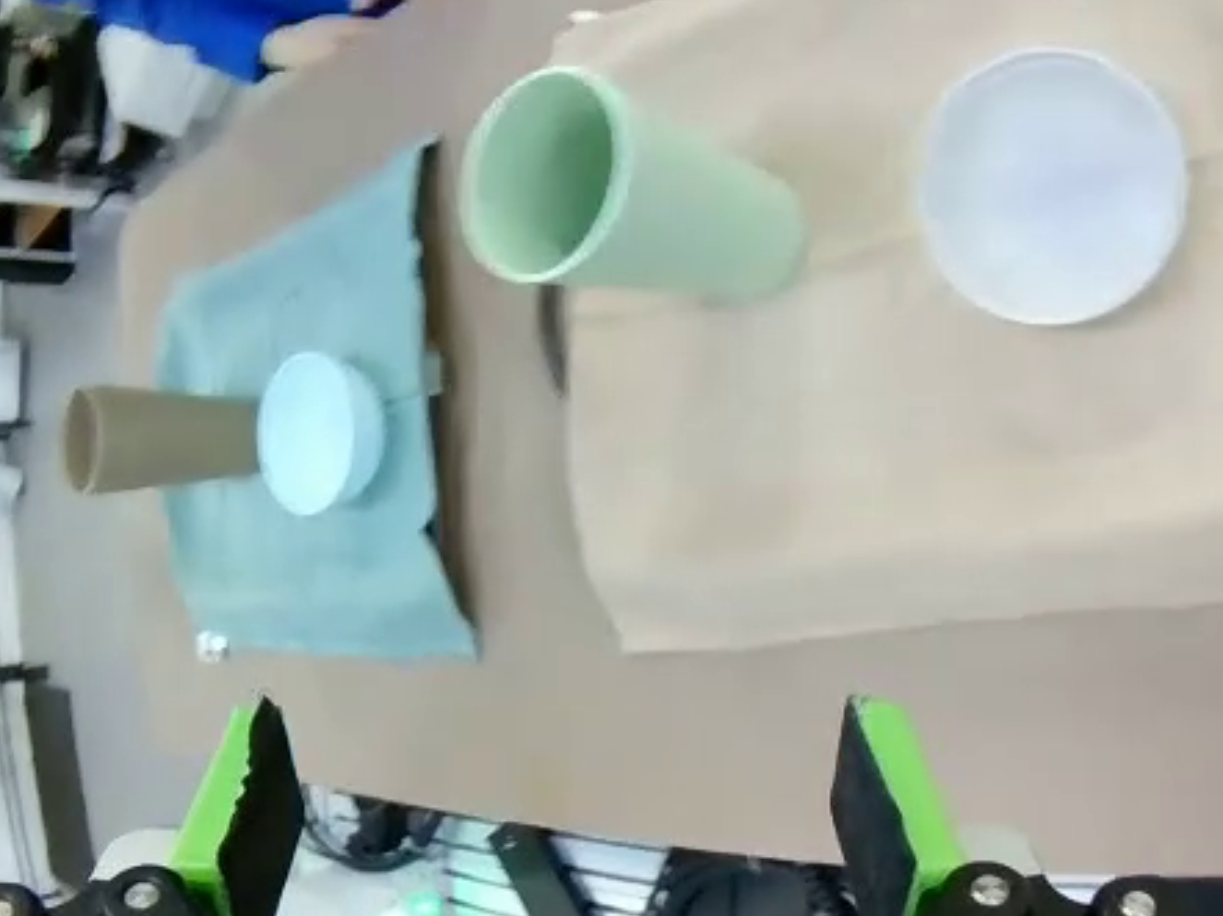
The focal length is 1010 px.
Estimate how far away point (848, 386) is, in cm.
46.7
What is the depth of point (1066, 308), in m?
0.37
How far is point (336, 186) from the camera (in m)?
0.76
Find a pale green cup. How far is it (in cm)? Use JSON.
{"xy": [665, 217], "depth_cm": 39.3}
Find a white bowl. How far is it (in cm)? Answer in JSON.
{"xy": [322, 413], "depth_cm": 67.8}
